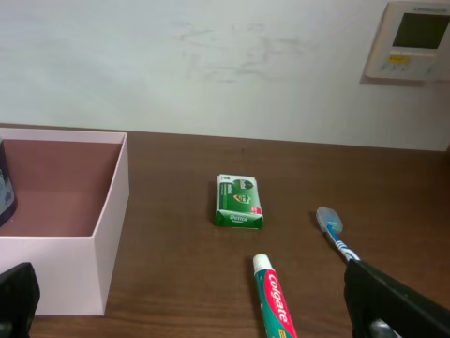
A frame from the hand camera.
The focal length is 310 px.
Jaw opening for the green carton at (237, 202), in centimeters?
roughly 5.3 cm
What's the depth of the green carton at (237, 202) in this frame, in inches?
roughly 15.0 in
